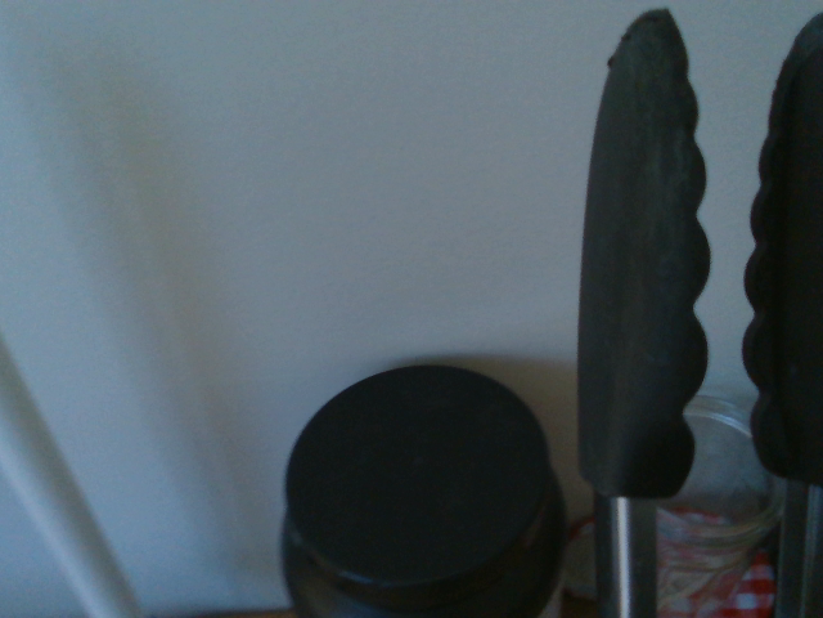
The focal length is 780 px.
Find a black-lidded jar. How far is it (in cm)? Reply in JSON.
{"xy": [425, 514], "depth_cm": 31.0}
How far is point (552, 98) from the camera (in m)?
0.29
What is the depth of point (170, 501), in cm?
44.3
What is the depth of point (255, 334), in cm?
36.2
